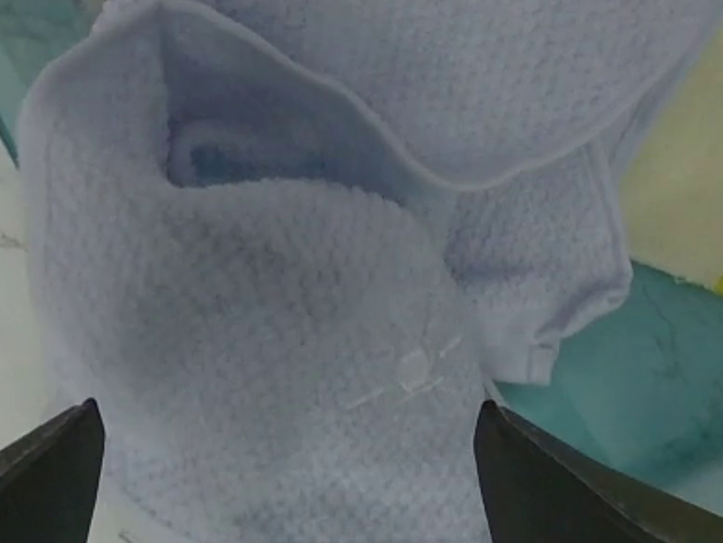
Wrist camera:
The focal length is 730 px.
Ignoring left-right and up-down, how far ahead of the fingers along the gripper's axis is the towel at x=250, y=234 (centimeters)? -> 3.7 cm
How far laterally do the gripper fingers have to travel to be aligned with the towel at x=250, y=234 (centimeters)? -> Left 0.7 cm
